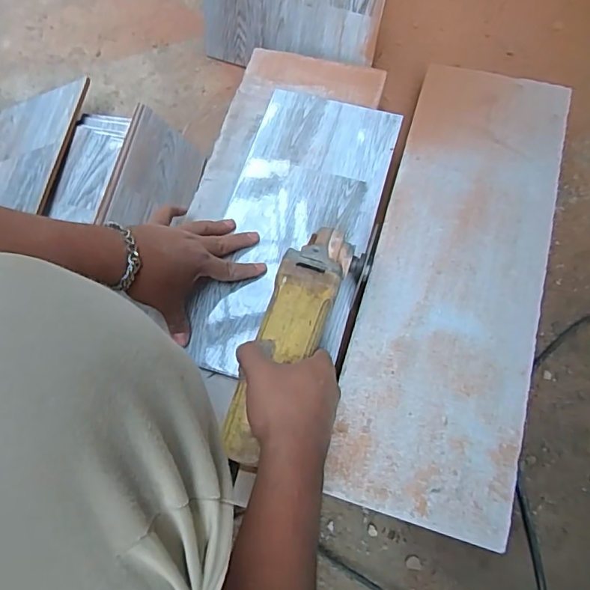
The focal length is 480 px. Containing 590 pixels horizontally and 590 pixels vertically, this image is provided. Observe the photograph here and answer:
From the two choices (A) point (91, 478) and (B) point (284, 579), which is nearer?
(A) point (91, 478)

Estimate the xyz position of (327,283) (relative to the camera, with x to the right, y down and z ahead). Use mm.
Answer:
(33, -12, 488)

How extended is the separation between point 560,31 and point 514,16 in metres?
0.081

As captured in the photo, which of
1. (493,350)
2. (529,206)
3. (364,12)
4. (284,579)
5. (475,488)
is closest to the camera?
(284,579)

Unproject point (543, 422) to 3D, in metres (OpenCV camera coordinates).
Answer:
(0.301, 0.155, 0.586)

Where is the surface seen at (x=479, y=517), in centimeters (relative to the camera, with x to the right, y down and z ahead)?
(18.2, 21.9, 47.7)

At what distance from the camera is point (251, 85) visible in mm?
688

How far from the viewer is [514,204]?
0.607 metres

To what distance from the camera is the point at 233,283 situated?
0.566m

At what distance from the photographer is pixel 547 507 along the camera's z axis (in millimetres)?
551

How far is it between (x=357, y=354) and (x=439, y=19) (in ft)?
2.103

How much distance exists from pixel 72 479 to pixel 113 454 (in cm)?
1.5

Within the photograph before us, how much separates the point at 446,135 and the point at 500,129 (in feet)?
0.255

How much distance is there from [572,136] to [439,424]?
1.713ft

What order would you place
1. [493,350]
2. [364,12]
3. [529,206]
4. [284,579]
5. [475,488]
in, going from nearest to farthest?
1. [284,579]
2. [475,488]
3. [493,350]
4. [529,206]
5. [364,12]

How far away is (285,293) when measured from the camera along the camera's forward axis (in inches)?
19.10

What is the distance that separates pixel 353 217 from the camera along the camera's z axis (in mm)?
600

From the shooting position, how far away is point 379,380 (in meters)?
0.530

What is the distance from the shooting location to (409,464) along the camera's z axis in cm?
49.7

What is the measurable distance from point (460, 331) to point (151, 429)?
451mm

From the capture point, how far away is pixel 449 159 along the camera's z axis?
24.88 inches

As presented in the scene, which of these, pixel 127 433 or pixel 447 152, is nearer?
pixel 127 433
